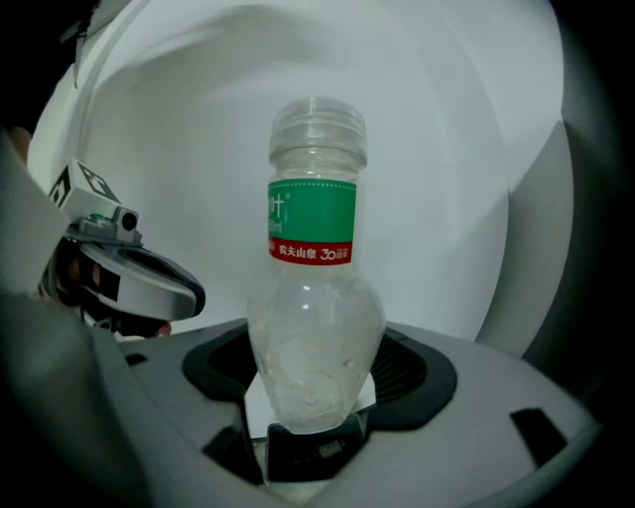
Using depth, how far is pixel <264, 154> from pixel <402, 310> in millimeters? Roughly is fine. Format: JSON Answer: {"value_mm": 432}
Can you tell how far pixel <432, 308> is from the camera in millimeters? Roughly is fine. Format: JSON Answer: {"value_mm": 374}
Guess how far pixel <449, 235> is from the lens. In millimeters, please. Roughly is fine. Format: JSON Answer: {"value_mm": 330}
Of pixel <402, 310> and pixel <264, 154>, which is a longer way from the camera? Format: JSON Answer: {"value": "pixel <402, 310>"}
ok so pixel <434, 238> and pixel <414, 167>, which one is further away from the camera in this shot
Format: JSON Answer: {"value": "pixel <434, 238>"}
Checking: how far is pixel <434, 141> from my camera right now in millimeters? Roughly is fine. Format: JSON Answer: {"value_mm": 263}
